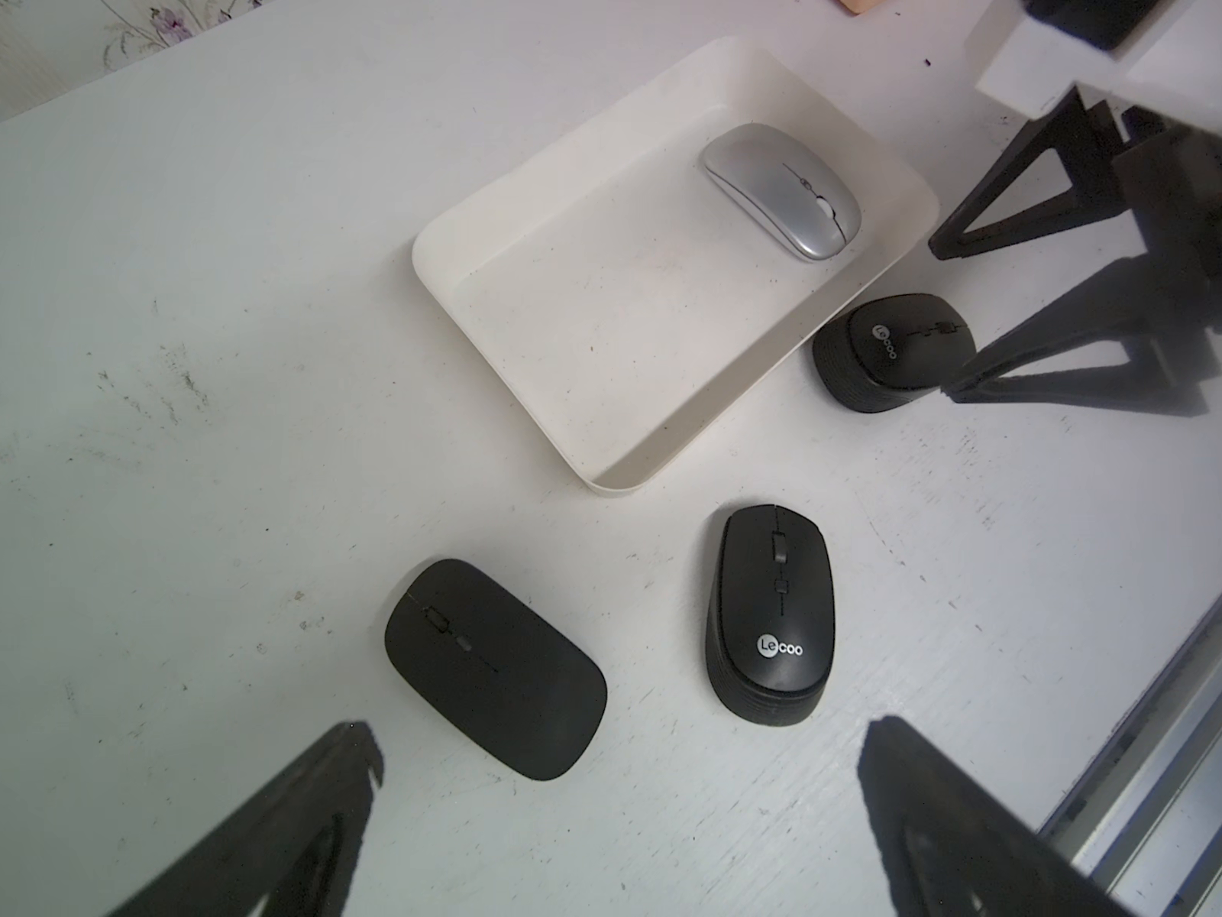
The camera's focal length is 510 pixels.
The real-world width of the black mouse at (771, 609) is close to two inches.
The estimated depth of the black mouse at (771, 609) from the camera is ten inches.
